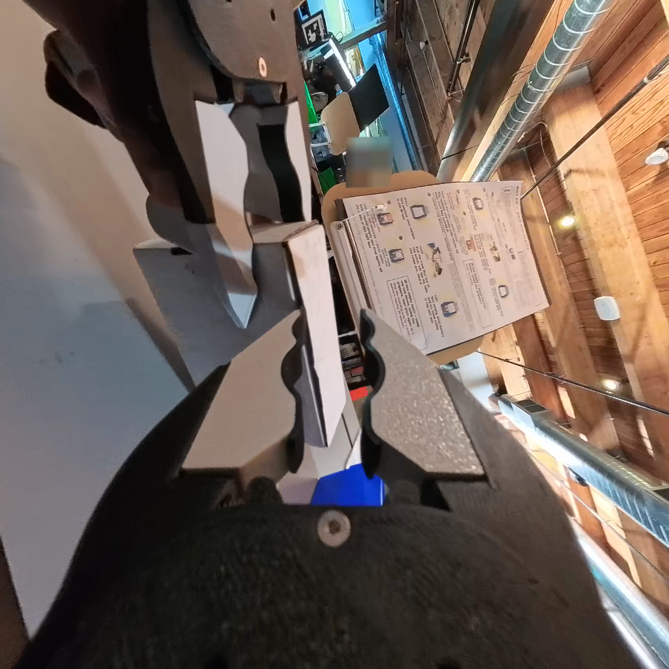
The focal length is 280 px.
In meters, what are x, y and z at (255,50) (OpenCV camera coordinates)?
(-0.032, -0.115, 0.113)

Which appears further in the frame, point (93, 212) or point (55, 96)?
point (93, 212)

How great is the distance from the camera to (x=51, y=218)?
16.5 cm

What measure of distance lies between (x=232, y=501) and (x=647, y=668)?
648.2cm

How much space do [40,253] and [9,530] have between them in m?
0.13

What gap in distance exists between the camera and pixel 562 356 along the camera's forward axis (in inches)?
159.37

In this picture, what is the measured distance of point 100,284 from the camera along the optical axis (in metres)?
0.18

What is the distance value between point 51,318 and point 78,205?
0.08m

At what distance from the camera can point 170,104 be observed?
91mm

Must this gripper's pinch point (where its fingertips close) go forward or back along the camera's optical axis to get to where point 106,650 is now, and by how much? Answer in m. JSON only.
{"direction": "back", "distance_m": 0.115}

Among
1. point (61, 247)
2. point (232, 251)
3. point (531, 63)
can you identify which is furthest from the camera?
point (531, 63)

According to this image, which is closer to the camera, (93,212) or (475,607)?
(475,607)

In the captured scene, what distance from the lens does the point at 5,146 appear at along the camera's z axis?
152mm

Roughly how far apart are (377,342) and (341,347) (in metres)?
4.87

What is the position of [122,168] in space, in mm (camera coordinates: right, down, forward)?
(-174, -136, 230)

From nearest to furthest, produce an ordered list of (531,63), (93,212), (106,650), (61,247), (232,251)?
(106,650), (232,251), (61,247), (93,212), (531,63)

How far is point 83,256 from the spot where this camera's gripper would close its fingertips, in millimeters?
163

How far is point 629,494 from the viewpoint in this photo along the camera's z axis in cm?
271.3

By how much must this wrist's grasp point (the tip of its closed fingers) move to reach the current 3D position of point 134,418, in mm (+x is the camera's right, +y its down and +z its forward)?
(-127, 68, 25)

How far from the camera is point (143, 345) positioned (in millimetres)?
199

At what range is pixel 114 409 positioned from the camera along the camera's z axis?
0.550ft

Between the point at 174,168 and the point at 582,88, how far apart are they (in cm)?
438.9

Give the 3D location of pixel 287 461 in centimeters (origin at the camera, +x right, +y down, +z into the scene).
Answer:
(-1.2, 3.3, 7.3)

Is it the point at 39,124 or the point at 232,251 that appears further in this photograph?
the point at 39,124

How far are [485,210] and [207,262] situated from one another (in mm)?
592

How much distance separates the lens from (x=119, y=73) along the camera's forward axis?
0.309 feet

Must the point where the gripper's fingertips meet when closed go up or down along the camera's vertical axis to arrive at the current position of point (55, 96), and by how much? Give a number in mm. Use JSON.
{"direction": "up", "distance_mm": 106}
